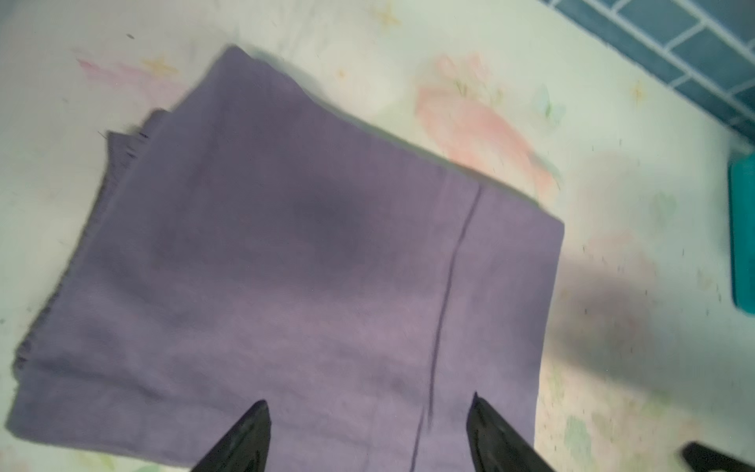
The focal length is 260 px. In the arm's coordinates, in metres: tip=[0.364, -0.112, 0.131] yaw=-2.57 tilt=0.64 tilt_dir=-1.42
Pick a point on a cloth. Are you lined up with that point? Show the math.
Cloth: at (368, 401)
Where the gripper would land if lowered vertically: (330, 332)
Offset right in the picture ≈ 0.031 m
Offset up in the picture ≈ -0.051 m
Picture right, in the arm's axes = (cos(yaw), sin(yaw)) = (cos(-2.57), sin(-2.57)) = (-0.841, -0.541)
Picture up, in the arm's axes = (-sin(yaw), cos(yaw)) = (0.541, -0.841)
Move = offset right × picture right + offset up × picture up = 0.031 × (-0.841, -0.541) + (-0.051) × (0.541, -0.841) = (-0.054, 0.026) m
Goal = tip + move = (0.364, -0.112) + (-0.054, 0.026) = (0.310, -0.086) m
Distance to move = √((-0.054)² + 0.026²) = 0.060 m
Lined up (within 0.02 m)? 0.060 ≥ 0.02, so no
